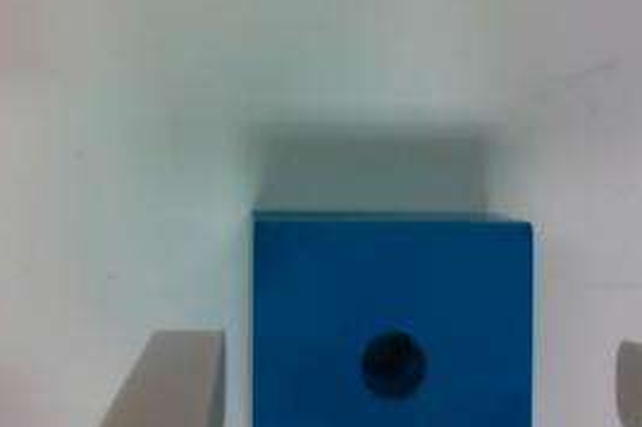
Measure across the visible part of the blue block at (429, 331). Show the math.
Real size ≈ 6.3 cm
Edges: (254, 331), (531, 331)
Size in pixels = 531 - 254 = 277 px
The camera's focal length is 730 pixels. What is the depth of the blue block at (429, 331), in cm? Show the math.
Depth = focal length * real size / size in pixels = 730 * 6.3 / 277 = 16.6 cm
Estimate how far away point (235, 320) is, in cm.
19.8
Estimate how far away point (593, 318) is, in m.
0.203
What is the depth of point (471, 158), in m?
0.201
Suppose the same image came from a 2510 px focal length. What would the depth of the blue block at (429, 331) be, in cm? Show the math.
Depth = focal length * real size / size in pixels = 2510 * 6.3 / 277 = 57.1 cm
